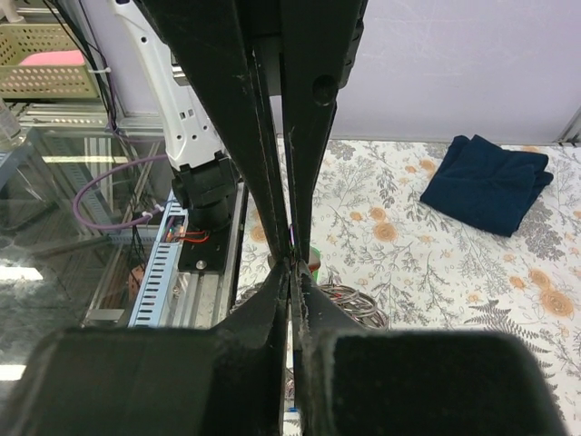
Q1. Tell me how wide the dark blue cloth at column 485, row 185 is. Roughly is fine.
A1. Roughly 17 centimetres.

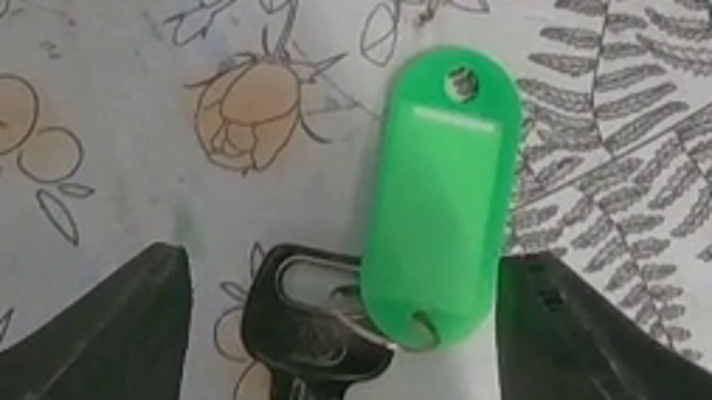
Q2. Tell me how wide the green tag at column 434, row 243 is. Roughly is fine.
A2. Roughly 2 centimetres.

